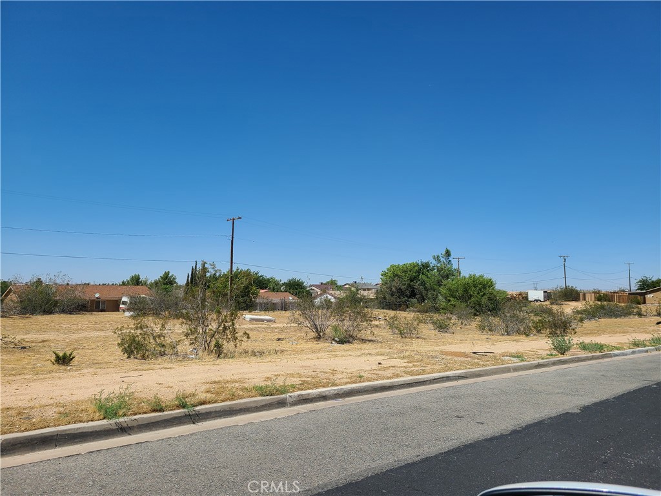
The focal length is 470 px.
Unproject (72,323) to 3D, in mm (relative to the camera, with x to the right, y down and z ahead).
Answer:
(-16406, 4784, 29875)

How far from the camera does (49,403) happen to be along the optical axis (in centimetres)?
673

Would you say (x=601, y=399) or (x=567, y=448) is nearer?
(x=567, y=448)

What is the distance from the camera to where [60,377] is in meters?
9.00

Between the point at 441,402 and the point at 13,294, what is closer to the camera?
the point at 441,402

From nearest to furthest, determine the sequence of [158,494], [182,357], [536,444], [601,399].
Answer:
[158,494]
[536,444]
[601,399]
[182,357]

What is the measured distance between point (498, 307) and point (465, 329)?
765 centimetres

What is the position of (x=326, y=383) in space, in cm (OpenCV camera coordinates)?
(-8, 254, 877)

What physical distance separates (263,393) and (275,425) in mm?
1240

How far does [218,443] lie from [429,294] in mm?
64510

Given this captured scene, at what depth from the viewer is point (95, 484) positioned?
4.41 m

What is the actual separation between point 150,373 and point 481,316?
76.2 feet

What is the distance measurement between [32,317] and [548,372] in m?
35.9

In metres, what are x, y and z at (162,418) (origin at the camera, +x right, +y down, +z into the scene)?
(-2.24, 2.27, 6.25)

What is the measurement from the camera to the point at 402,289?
6862 cm

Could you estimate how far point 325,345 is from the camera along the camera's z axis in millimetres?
17828

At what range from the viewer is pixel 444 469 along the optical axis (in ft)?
16.4

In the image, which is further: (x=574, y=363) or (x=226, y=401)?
(x=574, y=363)

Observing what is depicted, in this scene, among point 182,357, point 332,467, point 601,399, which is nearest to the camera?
point 332,467

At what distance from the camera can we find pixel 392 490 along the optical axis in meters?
4.45

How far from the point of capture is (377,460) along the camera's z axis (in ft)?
17.1

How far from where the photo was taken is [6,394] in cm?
732

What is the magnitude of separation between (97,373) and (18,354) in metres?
6.42
